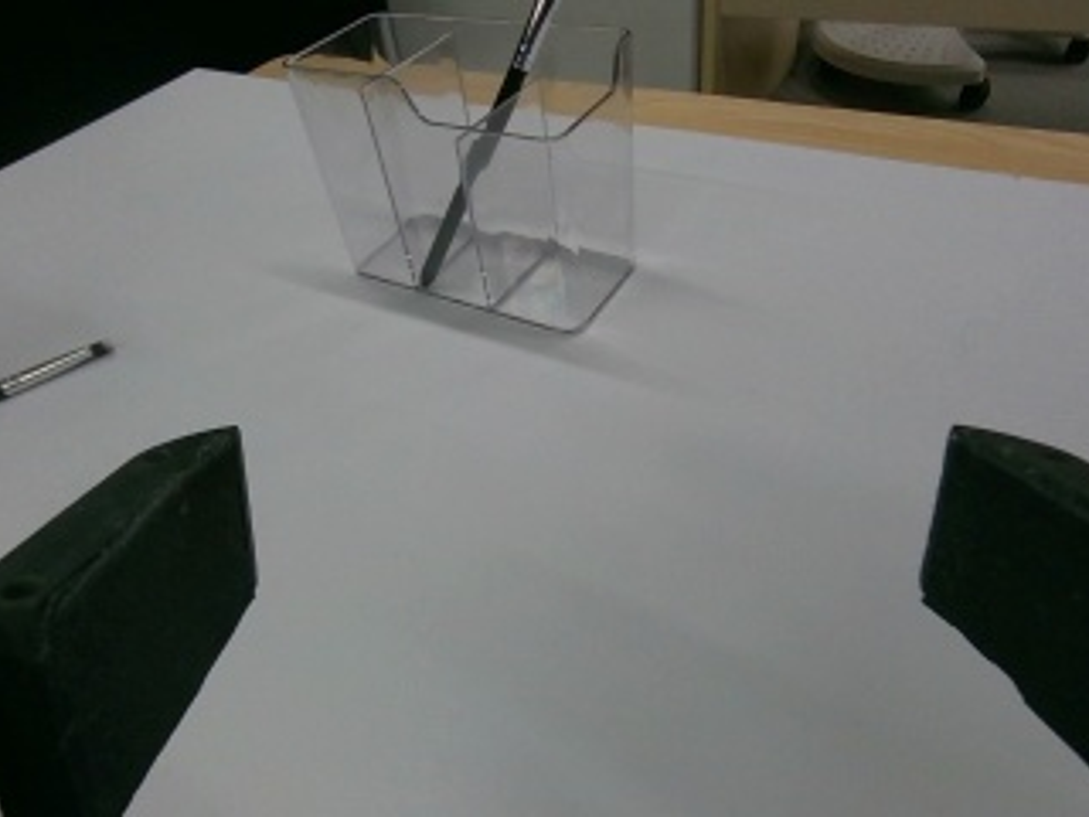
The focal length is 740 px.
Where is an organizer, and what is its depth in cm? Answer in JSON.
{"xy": [529, 161], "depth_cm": 25.4}
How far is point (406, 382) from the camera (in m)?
0.299
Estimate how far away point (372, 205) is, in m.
0.317
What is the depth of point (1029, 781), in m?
0.169
